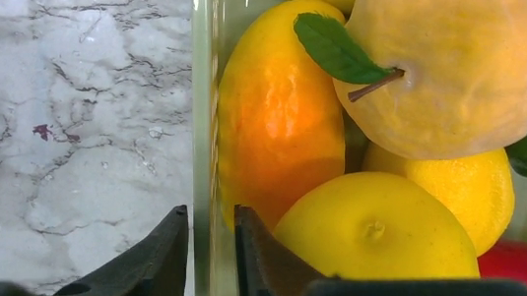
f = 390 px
**Suppose the lemon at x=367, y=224 and the dark green fruit at x=525, y=152 trade spots. Would the lemon then be the one farther left in the image?**
no

**True or false: from the camera, it is false that the red apple is right of the lemon?**
false

**Viewing this photo on a small screen that starts at the top and scrolls down, which of the dark green fruit at x=525, y=152 or the red apple comes into view last?**
the red apple

**If a pan meant to centre the dark green fruit at x=525, y=152 went the wrong way, which edge of the view would the dark green fruit at x=525, y=152 drift toward, left or right?**
right

**When listing objects in order starting from the image's left edge, does the red apple come after or before the gripper?**
after

**If this photo were flipped upside down, would the red apple appear below the dark green fruit at x=525, y=152?**
no

